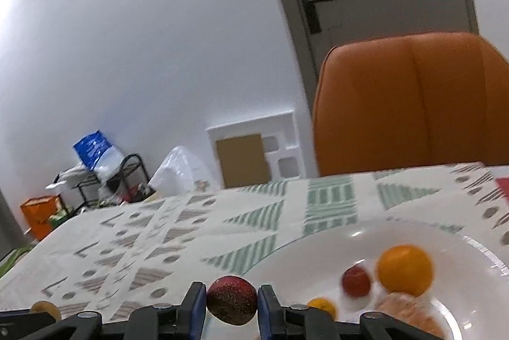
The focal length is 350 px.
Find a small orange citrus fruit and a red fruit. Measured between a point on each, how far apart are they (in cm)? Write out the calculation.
Small orange citrus fruit: pixel (403, 267), depth ≈ 21.8 cm
Red fruit: pixel (230, 296), depth ≈ 12.5 cm
Offset in the image plane ≈ 11.9 cm
Depth offset = 21.8 - 12.5 = 9.3 cm
Distance = sqrt(offset in the image plane^2 + depth offset^2) = sqrt(11.9^2 + 9.3^2) = 15.1 cm
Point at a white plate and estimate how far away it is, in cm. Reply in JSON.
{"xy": [474, 298], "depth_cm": 18.6}
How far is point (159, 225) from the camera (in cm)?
47.3
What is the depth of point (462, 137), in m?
0.569
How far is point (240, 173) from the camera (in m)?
1.780
